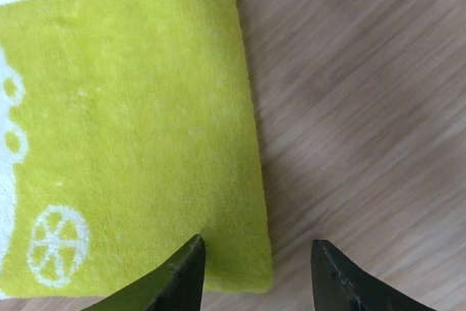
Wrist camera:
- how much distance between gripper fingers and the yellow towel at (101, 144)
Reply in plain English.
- The yellow towel at (101, 144) sits 0.073 metres from the gripper's fingertips.
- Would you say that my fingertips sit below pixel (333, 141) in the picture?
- Yes.
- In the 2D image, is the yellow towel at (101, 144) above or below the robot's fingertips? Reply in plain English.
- The yellow towel at (101, 144) appears above the robot's fingertips in the 2D image.
